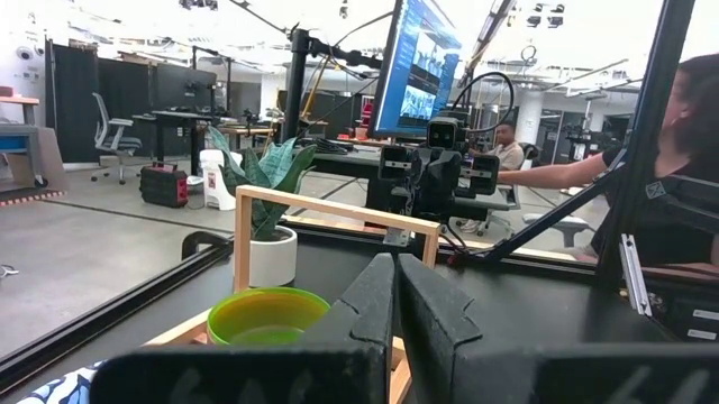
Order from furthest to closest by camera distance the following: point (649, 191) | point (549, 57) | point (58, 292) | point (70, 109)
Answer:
point (70, 109) > point (549, 57) > point (58, 292) > point (649, 191)

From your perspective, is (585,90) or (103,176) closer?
(585,90)

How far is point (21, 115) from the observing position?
397.1 cm

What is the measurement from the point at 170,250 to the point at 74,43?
3548mm

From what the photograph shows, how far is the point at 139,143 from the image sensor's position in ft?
15.534

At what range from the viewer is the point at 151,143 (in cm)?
479.0

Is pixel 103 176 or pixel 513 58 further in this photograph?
pixel 103 176

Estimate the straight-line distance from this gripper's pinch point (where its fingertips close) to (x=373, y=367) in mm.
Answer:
74

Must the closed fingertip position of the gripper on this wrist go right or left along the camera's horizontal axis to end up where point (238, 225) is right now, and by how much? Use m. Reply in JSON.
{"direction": "left", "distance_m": 0.166}

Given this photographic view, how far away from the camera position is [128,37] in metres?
4.619

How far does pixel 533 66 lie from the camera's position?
3.873m

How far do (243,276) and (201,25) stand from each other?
494.2 centimetres

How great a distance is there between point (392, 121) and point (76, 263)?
254.2 centimetres

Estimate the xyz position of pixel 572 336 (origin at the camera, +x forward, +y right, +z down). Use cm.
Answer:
(50.0, 29.1, 18.1)

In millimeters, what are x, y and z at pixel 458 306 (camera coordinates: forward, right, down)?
(71, 19, 20)

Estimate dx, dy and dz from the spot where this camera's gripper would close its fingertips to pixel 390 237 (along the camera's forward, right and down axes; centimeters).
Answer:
(68.1, 5.0, 4.9)

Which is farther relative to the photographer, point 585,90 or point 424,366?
point 585,90

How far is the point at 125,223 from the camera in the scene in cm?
334.1

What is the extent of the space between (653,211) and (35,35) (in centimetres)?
589.8

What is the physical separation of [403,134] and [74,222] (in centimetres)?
337.6

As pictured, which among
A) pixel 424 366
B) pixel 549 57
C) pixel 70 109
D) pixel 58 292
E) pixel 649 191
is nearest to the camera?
pixel 424 366

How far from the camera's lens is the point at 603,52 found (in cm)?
366.4

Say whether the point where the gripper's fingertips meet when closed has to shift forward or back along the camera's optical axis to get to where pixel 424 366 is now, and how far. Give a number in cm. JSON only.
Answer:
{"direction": "back", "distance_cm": 3.3}

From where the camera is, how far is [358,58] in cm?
129.9

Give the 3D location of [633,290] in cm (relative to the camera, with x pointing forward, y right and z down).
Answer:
(62.8, 47.1, 14.7)

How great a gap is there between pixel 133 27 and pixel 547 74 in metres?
5.030

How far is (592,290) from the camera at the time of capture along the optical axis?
2.185 feet
